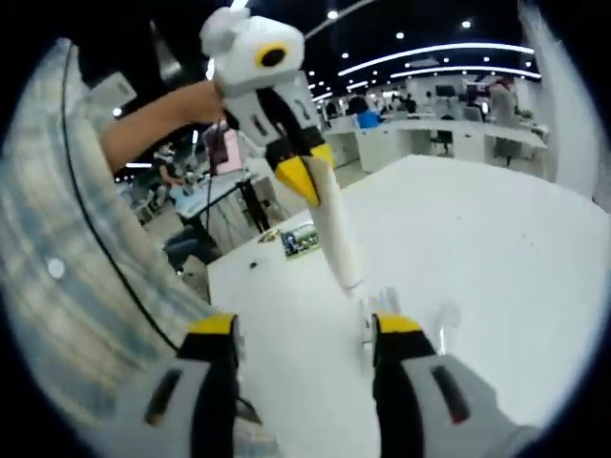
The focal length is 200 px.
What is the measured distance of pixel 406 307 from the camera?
27.7 centimetres

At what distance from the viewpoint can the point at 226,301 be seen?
16.29 inches

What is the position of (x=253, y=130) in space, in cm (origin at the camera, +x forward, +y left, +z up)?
(15.6, 4.6, 8.5)

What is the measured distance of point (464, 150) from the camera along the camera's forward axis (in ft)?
4.990

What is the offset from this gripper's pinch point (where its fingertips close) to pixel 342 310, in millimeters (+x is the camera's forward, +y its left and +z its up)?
(190, -51, -87)

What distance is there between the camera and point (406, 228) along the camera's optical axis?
45.4 centimetres

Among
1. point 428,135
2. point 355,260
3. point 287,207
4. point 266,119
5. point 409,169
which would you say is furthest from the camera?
point 428,135

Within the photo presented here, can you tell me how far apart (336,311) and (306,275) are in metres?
0.123

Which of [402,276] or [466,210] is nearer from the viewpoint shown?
[402,276]

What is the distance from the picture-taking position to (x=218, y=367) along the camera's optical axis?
0.061 metres

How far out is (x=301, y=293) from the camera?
1.254ft

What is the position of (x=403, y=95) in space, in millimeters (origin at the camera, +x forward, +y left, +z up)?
(4453, -2889, 3904)

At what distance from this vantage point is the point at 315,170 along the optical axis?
165 millimetres

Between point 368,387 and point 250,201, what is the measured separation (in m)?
0.840

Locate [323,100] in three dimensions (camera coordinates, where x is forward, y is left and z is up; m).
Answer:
(4.892, -0.497, 3.640)

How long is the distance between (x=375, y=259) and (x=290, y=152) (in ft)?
1.029

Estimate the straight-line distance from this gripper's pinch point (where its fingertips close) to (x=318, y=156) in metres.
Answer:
0.128

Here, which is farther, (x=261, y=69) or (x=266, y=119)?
(x=266, y=119)

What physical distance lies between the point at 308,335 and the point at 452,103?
602.4cm

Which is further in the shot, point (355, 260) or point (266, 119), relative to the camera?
point (355, 260)

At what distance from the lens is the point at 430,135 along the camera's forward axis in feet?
8.460

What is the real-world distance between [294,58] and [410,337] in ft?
0.692

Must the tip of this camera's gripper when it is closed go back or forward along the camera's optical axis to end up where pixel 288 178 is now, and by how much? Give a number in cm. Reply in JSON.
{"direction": "forward", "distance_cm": 4.0}

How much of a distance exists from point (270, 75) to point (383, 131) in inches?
106.62

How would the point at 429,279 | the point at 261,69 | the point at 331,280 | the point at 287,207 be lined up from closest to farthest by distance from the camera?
the point at 261,69
the point at 429,279
the point at 331,280
the point at 287,207

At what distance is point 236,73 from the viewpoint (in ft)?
0.387

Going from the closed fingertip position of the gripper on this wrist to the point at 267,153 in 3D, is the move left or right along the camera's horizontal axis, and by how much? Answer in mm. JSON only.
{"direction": "left", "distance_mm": 44}
